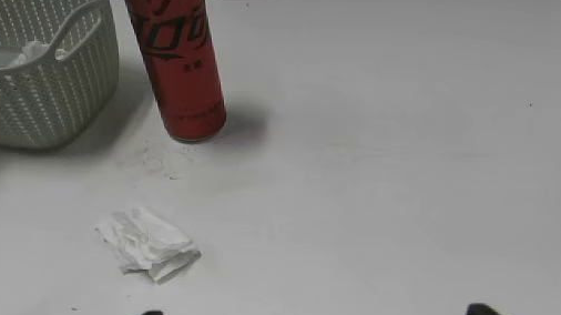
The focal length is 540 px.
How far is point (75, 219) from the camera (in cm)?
40.7
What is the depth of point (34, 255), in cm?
38.8
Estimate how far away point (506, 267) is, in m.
0.371
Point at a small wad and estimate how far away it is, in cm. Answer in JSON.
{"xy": [145, 243], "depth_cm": 37.9}
